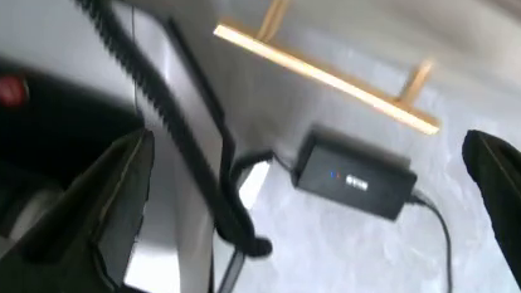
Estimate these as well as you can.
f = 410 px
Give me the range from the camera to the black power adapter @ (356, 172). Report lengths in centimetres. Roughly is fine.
approx. 77 centimetres
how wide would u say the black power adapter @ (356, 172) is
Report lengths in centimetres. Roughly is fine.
approx. 12 centimetres
